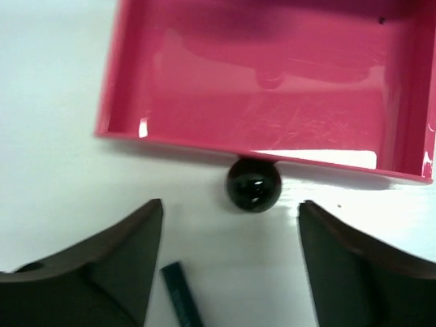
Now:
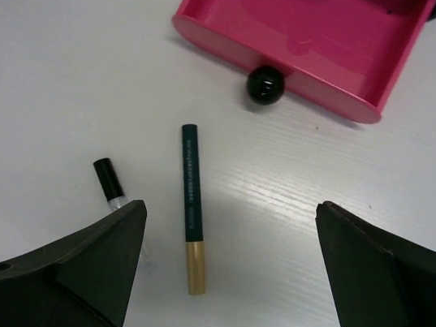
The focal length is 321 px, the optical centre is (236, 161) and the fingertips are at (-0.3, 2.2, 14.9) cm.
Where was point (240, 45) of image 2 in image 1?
[203, 149]
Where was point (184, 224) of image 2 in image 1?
out of view
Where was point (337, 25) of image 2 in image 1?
[319, 60]
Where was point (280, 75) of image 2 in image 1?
[268, 163]
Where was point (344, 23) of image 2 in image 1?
[327, 55]
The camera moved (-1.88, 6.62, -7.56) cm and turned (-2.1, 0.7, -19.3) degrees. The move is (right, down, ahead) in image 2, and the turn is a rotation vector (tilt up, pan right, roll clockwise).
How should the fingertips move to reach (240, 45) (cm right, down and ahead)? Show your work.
Same point in image 1: (203, 149)
Lens distortion: small
Without the rotation = (203, 149) rotated by (2.1, -0.7, 19.3) degrees = (207, 126)
Disparity in y = 126 - 45 = 81 px
Pixels from centre = 126 - 161 = -35 px
Depth = (focal length · move down - pixels from centre · move ahead) / disparity = (321 · 6.62 - (-35) · (-7.56)) / 81 = (2125.02 - 264.6) / 81 = 1860.42 / 81 = 23.0 cm
Right of the camera = (x - centre x) · depth / focal length = (240 - 236) · 23.0 / 321 = 0.3 cm
Down from the camera = (y - centre y) · depth / focal length = (45 - 161) · 23.0 / 321 = -8.3 cm
Offset = (right, down, depth) - fingertips = (0.3, -8.3, 23.0) - (-0.3, 2.2, 14.9) = (0.6, -10.5, 8.1) cm
Between the fingers? no
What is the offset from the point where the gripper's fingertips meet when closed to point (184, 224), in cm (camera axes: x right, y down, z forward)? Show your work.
Same point in image 1: out of view, so can't triangulate
Estimated depth ≈ 24.8 cm
Right of the camera = (x - centre x) · depth / focal length = (184 - 236) · 24.8 / 321 = -4.0 cm
Down from the camera = (y - centre y) · depth / focal length = (224 - 161) · 24.8 / 321 = 4.9 cm
Offset = (right, down, depth) - fingertips = (-4.0, 4.9, 24.8) - (-0.3, 2.2, 14.9) = (-3.7, 2.7, 9.9) cm
Between the fingers? no
